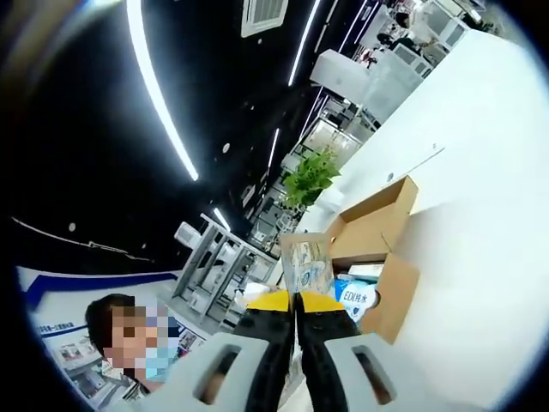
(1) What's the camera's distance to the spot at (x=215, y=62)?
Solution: 163.2 cm from the camera.
